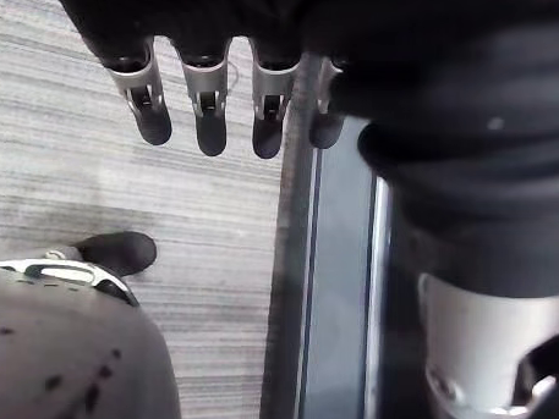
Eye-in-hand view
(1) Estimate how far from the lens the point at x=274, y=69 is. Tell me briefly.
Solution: Its depth is about 125 mm.
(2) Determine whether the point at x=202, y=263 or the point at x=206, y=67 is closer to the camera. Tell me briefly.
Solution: That's the point at x=206, y=67.
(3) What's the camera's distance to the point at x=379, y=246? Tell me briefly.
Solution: 573 mm, roughly.
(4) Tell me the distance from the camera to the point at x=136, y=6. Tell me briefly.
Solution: Approximately 77 mm.
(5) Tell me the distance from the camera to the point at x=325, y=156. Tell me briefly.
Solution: The camera is 568 mm from the point at x=325, y=156.
